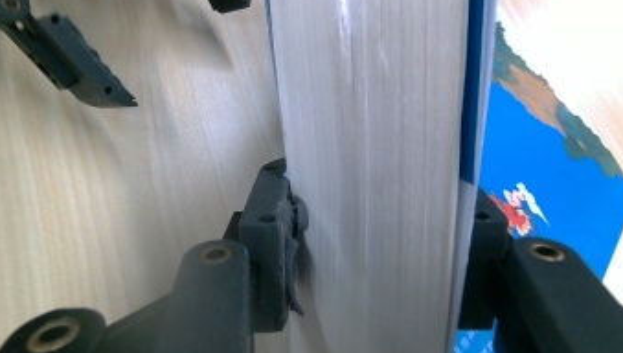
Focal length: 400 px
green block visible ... False.
